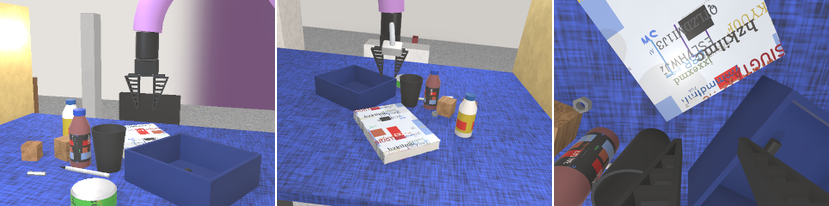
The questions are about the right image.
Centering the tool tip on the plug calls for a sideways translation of 0.109m right.
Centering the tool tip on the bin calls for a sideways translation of 0.057m right.
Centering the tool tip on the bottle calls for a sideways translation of 0.128m left.
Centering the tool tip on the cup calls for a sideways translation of 0.074m left.
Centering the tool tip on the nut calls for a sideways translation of 0.164m left.
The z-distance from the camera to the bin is 0.190m.
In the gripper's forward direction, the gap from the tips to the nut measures 0.127m.
